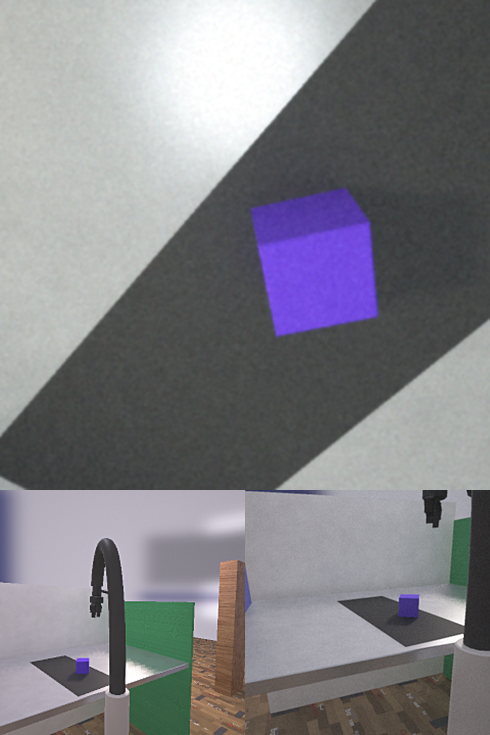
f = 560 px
Need depth of the block near x=317, y=261 from the camera. (in m) Number only. Answer: 0.31
Estimate depth: pixel x=460, y=273. (in m) Number only. Answer: 0.39
How far away does pixel x=236, y=340 sit from the point where this was shot in m? Number only. Answer: 0.40
I'd like the distance from the camera to pixel x=179, y=313. (in m) Number only. Answer: 0.39
Work out which of pixel x=294, y=442 and pixel x=192, y=225 is closer to the camera. Answer: pixel x=192, y=225
I'm wondering how far the block near x=317, y=261 is from pixel x=236, y=340. (in m) Number only. Answer: 0.12
Let me check the distance from pixel x=294, y=442 to pixel x=447, y=157. (in m) Number only. Answer: 0.24
